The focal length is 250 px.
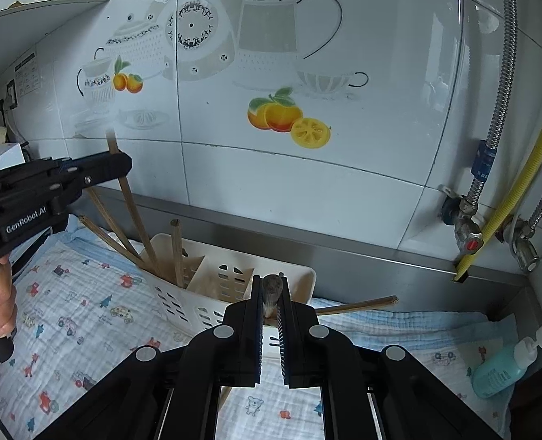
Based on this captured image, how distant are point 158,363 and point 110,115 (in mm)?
410

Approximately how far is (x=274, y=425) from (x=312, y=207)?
294 mm

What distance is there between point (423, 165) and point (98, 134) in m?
0.506

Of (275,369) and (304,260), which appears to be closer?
(275,369)

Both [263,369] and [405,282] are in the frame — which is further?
[405,282]

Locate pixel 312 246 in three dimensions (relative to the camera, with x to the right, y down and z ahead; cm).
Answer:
(5.7, 3.7, 34.1)

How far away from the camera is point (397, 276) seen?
32.7 centimetres

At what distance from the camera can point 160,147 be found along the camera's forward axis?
1.104ft

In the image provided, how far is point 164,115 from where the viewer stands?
0.991 feet

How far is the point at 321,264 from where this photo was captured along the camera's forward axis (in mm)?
353

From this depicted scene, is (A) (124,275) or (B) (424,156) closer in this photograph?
(B) (424,156)

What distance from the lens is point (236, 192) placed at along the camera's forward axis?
0.350 m

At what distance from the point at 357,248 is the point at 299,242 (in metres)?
0.083

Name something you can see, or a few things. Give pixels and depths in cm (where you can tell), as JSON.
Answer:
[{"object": "cloth", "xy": [77, 335], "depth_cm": 28.2}, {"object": "wooden utensil", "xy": [272, 288]}, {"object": "white holder", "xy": [227, 274], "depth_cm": 29.9}, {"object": "teal soap bottle", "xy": [506, 367]}, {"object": "chopstick", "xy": [127, 189]}]

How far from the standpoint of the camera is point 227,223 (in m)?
0.364

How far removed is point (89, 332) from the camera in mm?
292

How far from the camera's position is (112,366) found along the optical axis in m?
0.260

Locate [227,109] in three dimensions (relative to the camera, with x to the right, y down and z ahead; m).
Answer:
(-0.052, -0.135, 0.280)
